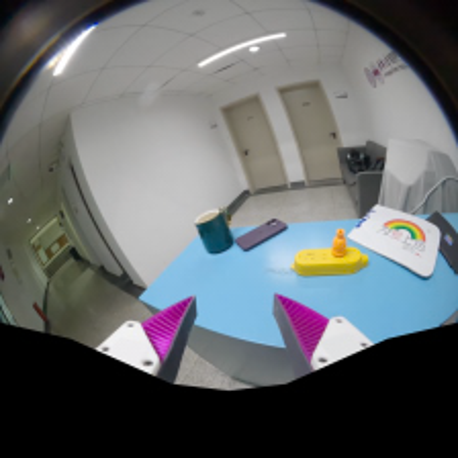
The dark teal cup near (213, 232) is placed, relative to the yellow toy boat near (328, 258), to the left in this shot.
Along the camera's depth axis, the yellow toy boat near (328, 258) relative to the dark teal cup near (213, 232) is closer.
